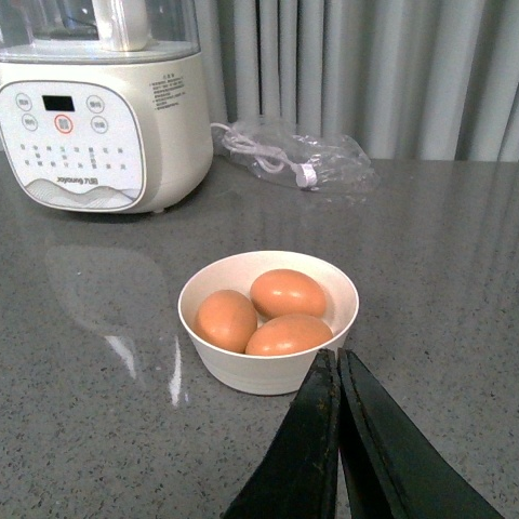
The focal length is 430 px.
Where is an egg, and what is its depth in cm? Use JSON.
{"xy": [294, 332], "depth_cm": 25.7}
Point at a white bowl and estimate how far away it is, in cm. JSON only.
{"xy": [258, 375], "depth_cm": 24.8}
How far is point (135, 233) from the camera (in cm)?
46.1
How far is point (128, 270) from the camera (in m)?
0.40
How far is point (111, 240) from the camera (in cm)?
44.6
